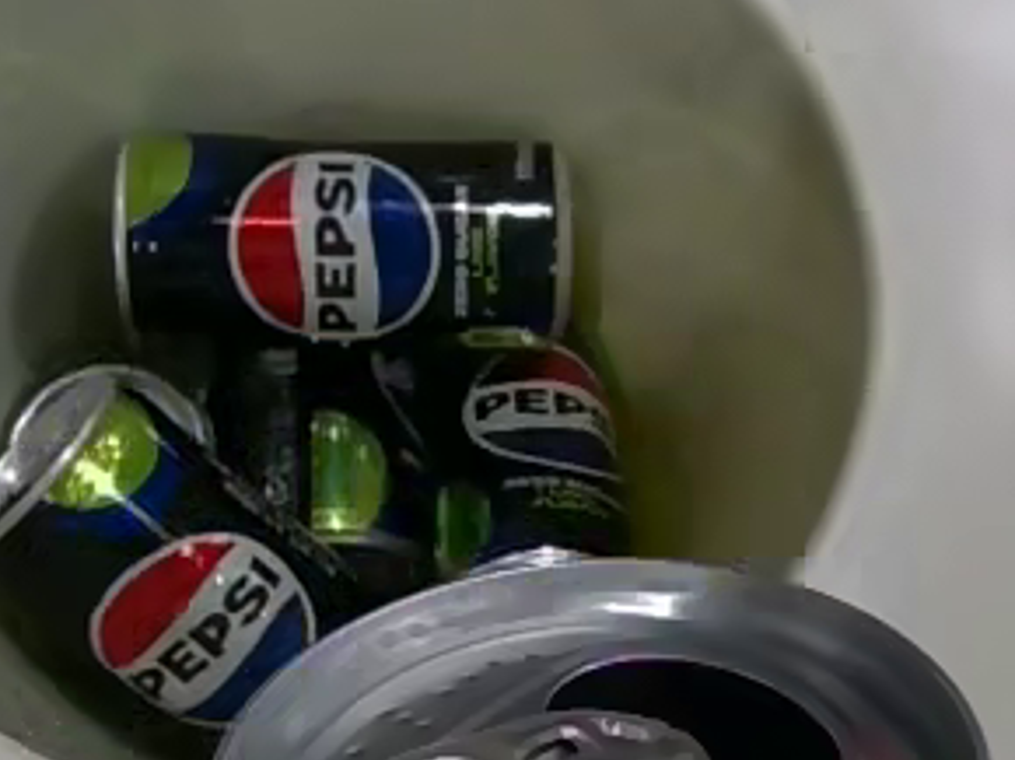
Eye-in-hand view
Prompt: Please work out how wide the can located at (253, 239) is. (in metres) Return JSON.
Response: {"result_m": 0.046}

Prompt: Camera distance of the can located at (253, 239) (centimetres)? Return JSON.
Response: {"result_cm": 31.5}

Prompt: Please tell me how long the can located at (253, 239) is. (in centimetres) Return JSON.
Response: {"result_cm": 10.4}

